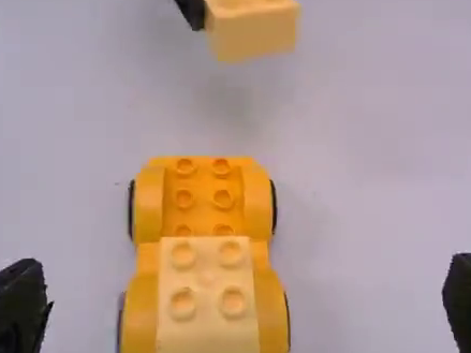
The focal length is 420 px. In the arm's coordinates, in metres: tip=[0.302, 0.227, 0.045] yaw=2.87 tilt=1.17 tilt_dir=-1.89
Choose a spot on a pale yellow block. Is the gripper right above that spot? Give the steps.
Pale yellow block: at (206, 336)
Spot straight below the gripper: (229, 337)
Error right in the image ≈ -0.007 m
Error up in the image ≈ 0.000 m
Image right, in the arm's axes = (cos(yaw), sin(yaw)) = (cos(2.87), sin(2.87)) = (-0.963, 0.268)
Image up, in the arm's axes = (-sin(yaw), cos(yaw)) = (-0.268, -0.963)
Move = error right × image right + error up × image up = -0.007 × (-0.963, 0.268) + 0.000 × (-0.268, -0.963) = (0.007, -0.002) m
Target = tip + move = (0.302, 0.227) + (0.007, -0.002) = (0.309, 0.225) m
Distance to move = √(0.007² + (-0.002)²) = 0.007 m
Lined up (within 0.02 m)? 0.007 < 0.02, so yes
